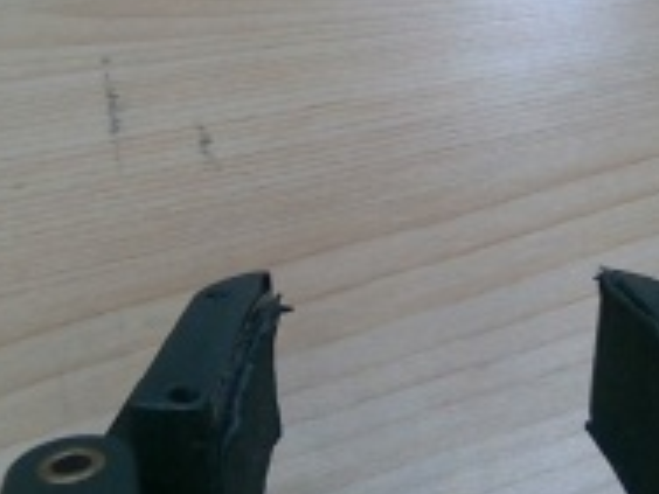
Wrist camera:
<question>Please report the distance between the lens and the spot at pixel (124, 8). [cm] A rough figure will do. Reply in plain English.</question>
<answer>In this image, the depth of the spot at pixel (124, 8) is roughly 22 centimeters.</answer>
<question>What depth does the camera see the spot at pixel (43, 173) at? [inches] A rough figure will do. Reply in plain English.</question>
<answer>From where the picture was taken, the spot at pixel (43, 173) is about 7 inches away.</answer>
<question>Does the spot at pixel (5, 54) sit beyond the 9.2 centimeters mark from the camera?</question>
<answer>yes</answer>
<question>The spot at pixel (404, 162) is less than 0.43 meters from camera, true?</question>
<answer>yes</answer>
